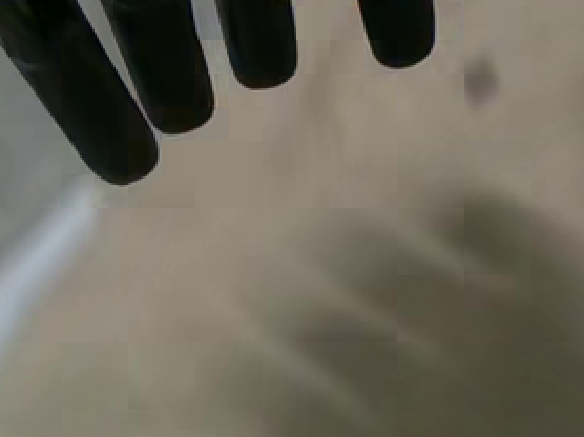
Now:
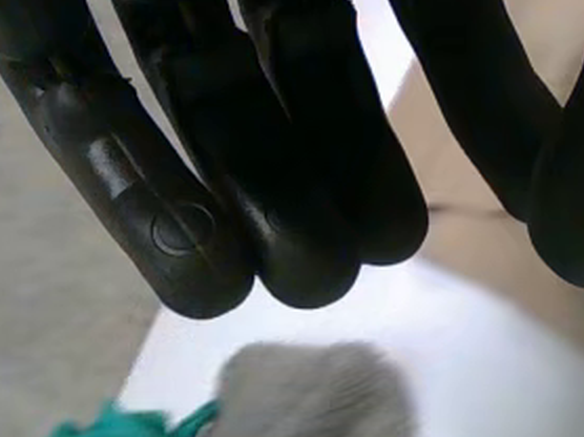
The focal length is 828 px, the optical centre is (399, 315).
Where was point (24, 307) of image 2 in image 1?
out of view
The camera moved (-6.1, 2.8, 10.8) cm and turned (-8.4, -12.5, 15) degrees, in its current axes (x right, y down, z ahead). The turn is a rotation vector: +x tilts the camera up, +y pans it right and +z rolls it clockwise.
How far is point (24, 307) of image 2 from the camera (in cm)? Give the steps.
In image 1: out of view, so can't triangulate
Depth ≈ 59.7 cm
